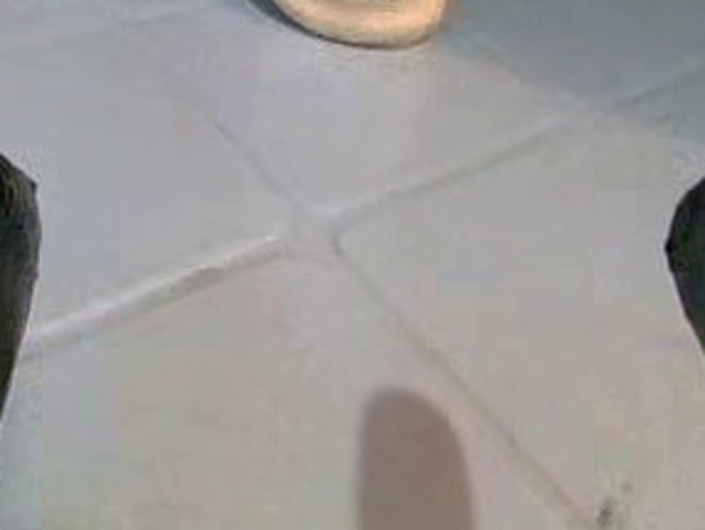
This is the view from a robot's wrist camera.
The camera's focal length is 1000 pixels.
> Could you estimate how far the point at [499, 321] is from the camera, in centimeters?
That's 20.5 cm.
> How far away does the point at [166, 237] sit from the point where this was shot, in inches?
Roughly 8.2 in from the viewpoint.
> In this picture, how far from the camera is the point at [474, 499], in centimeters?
The depth is 16.6 cm.
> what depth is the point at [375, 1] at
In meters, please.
Close to 0.287 m.
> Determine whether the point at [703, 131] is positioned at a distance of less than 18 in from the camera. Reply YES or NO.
YES.
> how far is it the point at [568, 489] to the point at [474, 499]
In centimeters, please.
Around 1.6 cm.
